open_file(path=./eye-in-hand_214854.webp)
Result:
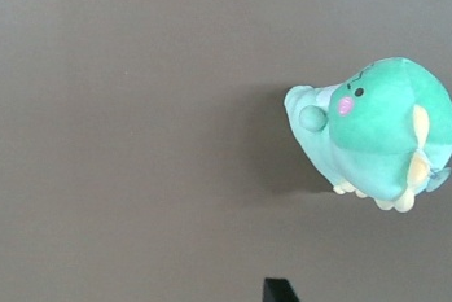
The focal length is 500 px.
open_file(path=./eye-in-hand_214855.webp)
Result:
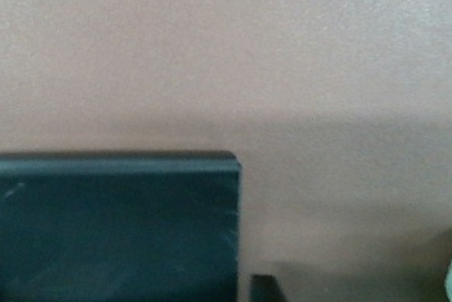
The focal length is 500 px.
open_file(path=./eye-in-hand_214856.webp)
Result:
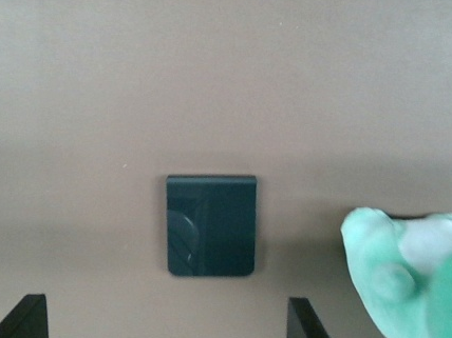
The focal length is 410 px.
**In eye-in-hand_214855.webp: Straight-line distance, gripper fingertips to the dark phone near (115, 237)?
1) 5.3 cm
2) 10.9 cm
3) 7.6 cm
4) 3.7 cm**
4) 3.7 cm

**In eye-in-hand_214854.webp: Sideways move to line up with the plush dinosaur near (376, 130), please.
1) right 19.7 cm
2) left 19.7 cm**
1) right 19.7 cm

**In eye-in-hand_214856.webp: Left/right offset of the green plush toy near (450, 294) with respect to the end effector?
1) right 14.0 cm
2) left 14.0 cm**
1) right 14.0 cm

